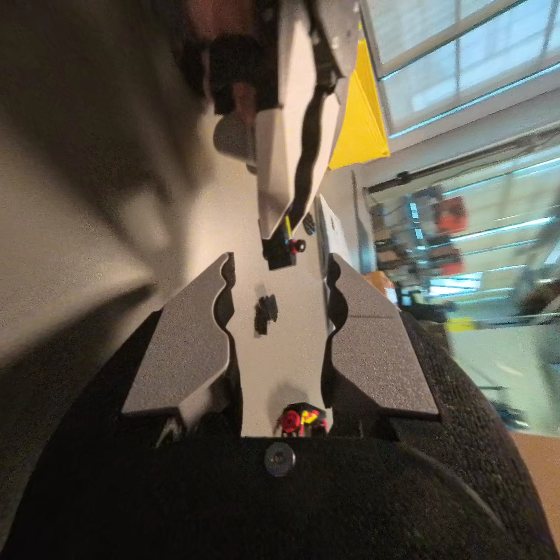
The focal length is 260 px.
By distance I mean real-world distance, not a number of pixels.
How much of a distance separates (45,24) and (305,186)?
0.471ft

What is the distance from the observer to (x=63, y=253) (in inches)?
4.28

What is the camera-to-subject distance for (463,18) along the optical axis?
7.156 feet

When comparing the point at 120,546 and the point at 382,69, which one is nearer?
the point at 120,546

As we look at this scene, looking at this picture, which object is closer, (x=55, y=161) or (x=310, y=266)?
(x=55, y=161)

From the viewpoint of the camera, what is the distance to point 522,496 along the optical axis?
4.8 centimetres

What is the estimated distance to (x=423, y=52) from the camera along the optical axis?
2.399 meters

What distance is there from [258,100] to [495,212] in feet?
18.415

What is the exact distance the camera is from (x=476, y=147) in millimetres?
2749

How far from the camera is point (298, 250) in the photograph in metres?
0.153

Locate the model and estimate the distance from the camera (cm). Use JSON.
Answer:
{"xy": [302, 418], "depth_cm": 21.3}

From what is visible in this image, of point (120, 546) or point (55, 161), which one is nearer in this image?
point (120, 546)

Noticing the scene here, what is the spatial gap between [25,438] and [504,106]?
407.4 cm

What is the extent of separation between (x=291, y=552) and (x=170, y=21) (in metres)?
0.240

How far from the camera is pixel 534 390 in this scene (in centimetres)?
486.8

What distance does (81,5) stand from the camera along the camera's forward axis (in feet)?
0.443

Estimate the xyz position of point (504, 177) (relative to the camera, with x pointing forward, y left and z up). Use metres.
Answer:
(3.651, -3.180, 1.455)

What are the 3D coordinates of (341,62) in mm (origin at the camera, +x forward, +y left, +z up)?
(155, -37, 130)
